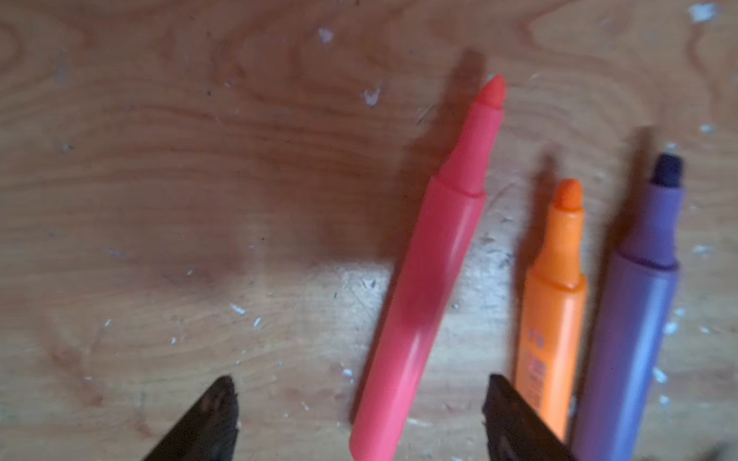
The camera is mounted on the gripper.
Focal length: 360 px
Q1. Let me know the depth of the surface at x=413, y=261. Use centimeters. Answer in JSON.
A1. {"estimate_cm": 9.9}

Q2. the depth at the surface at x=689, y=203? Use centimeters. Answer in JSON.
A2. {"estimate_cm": 10.3}

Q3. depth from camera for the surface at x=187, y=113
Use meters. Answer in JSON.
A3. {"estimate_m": 0.090}

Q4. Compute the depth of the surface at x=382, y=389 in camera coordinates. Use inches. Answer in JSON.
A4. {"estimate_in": 4.5}

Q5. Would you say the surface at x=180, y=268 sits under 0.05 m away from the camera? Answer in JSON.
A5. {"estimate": false}

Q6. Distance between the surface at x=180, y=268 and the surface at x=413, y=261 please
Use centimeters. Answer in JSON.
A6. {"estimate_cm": 7.0}

